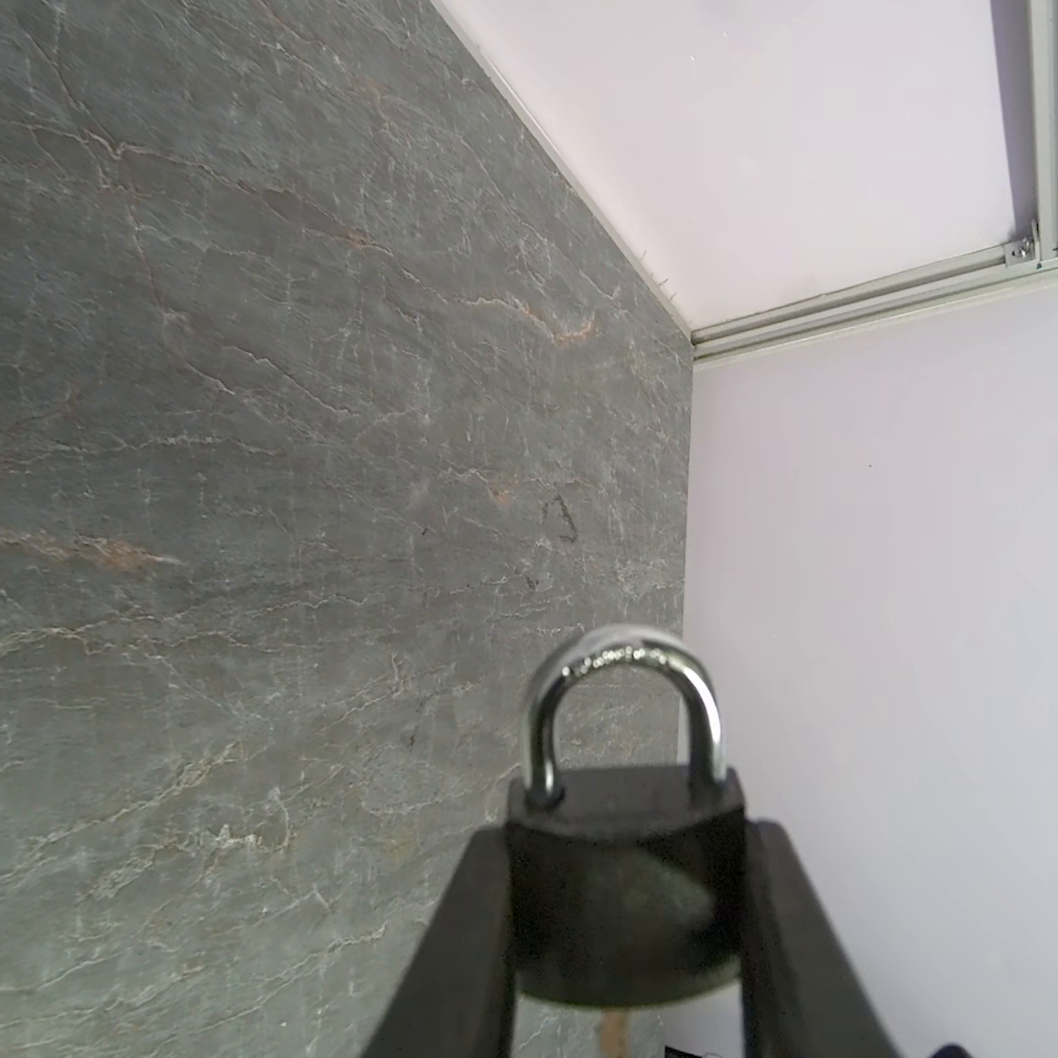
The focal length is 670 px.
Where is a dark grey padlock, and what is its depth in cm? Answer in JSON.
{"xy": [624, 838], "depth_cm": 8.5}
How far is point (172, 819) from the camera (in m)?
0.279
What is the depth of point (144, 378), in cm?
29.1
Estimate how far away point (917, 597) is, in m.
0.667
